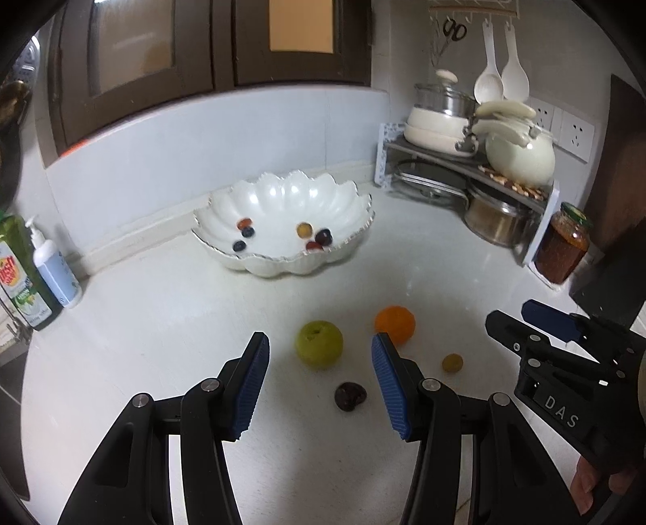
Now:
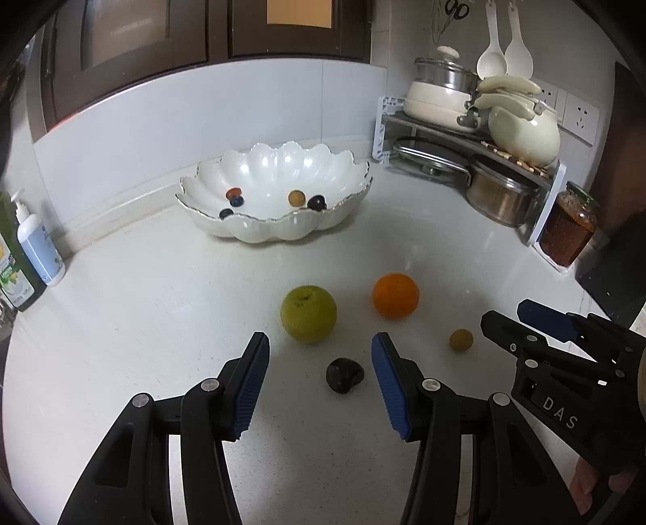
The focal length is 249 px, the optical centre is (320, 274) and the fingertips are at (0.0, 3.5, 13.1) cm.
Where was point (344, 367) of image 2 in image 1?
[349, 390]
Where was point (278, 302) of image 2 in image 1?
[290, 331]
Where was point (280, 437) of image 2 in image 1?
[296, 448]
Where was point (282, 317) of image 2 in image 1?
[296, 347]
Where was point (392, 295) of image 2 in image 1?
[391, 325]
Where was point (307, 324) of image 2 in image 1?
[318, 353]
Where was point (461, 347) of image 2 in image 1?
[452, 369]
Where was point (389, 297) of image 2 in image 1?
[389, 327]
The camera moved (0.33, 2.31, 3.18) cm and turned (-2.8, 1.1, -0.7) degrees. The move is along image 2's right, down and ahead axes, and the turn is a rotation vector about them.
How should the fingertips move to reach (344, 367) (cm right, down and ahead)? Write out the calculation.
In image 1: (349, 390)
Lens distortion: small
Without the rotation = (349, 390) rotated by (2.8, -1.1, 0.7) degrees = (342, 376)
Disparity in y = 376 - 367 = 9 px, too small to triangulate
Depth ≈ 17.5 cm
Right of the camera ≈ 1.7 cm
Down from the camera ≈ 7.0 cm
Offset = (right, down, depth) - fingertips = (1.7, 7.0, 17.5) - (0.0, 3.5, 13.1) = (1.7, 3.5, 4.4) cm
Between the fingers? no
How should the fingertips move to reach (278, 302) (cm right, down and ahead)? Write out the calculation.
In image 1: (290, 331)
Lens distortion: too large to triangulate
Depth ≈ 24.8 cm
Right of the camera = (x - centre x) × depth / focal length = (278 - 320) × 24.8 / 249 = -4.2 cm
Down from the camera = (y - centre y) × depth / focal length = (302 - 274) × 24.8 / 249 = 2.8 cm
Offset = (right, down, depth) - fingertips = (-4.2, 2.8, 24.8) - (0.0, 3.5, 13.1) = (-4.2, -0.7, 11.7) cm
Between the fingers? no
